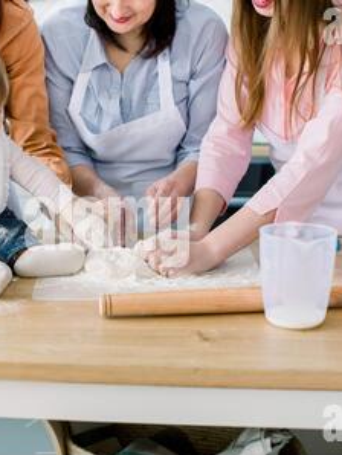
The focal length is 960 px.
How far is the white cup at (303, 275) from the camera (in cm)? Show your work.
Edges: (297, 222), (297, 329)
True size ≈ 13.9 cm
Size in the image = 329 - 222 = 107 px
Distance = focal length × true size / size in the image = 960 × 13.9 / 107 = 124.7 cm
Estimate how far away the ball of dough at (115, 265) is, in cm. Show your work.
Edges: (85, 271), (153, 272)
True size ≈ 10.4 cm
Size in the image = √((153 - 85)² + (272 - 271)²) = 68 px
Distance = focal length × true size / size in the image = 960 × 10.4 / 68 = 146.8 cm
